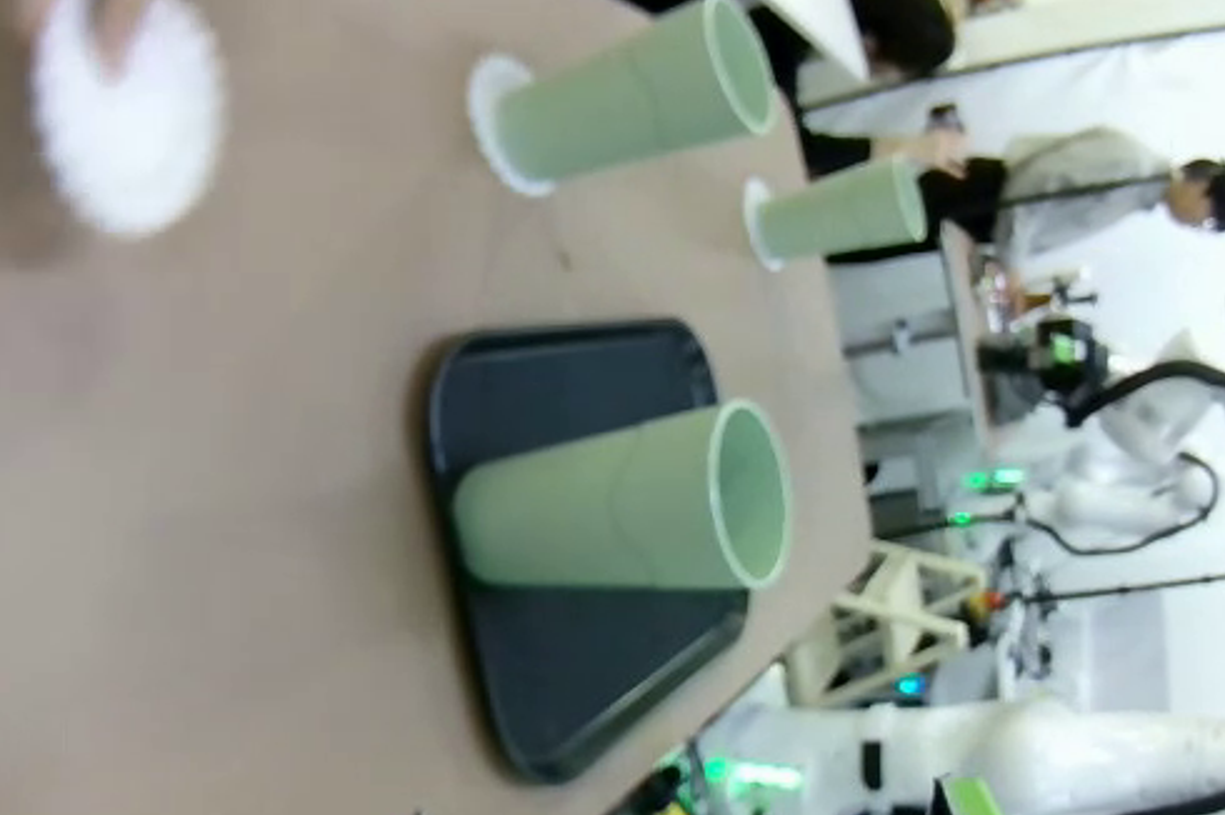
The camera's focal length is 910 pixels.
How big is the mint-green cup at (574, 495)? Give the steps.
True size ≈ 17.1 cm
Opposite edges: (456, 495), (788, 495)
Size in pixels = 788 − 456 = 332 px
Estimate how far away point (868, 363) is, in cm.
280.6
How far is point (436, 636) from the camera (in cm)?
46.0
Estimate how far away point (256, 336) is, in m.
0.38
